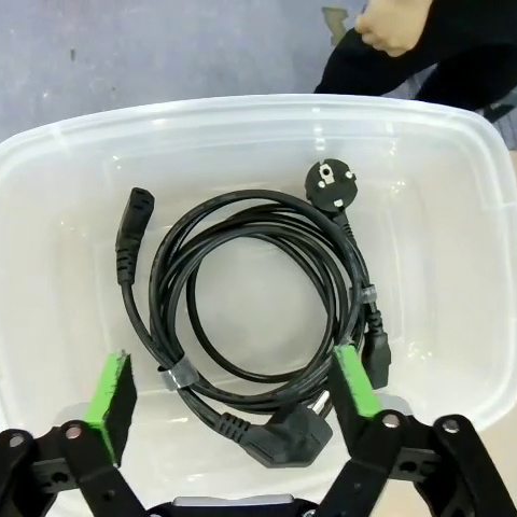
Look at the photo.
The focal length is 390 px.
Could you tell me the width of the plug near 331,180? 0.037 metres
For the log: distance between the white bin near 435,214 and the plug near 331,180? 0.102 metres
